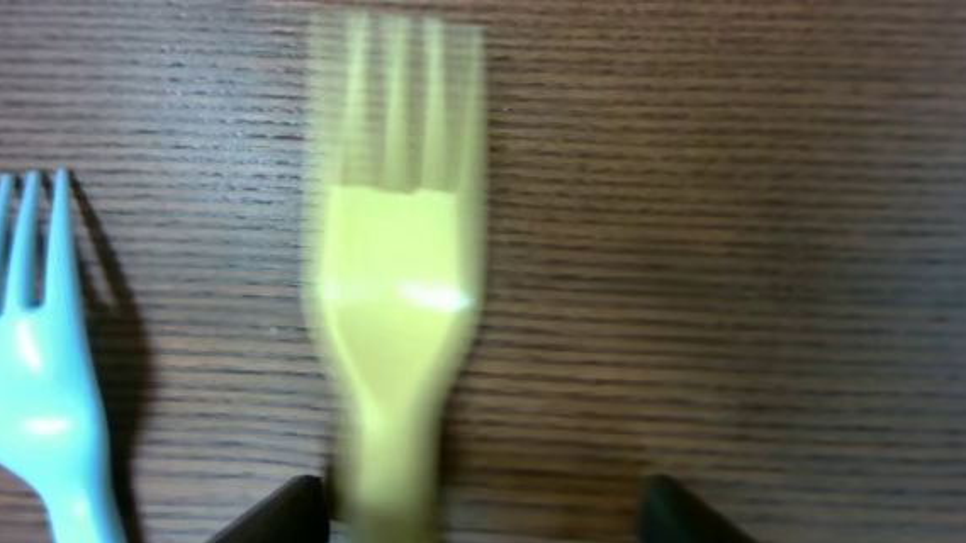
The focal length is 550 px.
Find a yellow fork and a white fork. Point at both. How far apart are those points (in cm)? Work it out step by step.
Yellow fork: at (398, 65), depth ≈ 9.0 cm
White fork: at (24, 399), depth ≈ 9.0 cm
Difference across the image ≈ 8.3 cm
Depth difference = 9.0 − 9.0 = 0.0 cm
Total distance = √(difference across the image² + depth difference²) = √(8.3² + 0.0²) = 8.3 cm
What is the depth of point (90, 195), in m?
0.096
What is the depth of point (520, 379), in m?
0.097
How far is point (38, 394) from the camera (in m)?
0.090
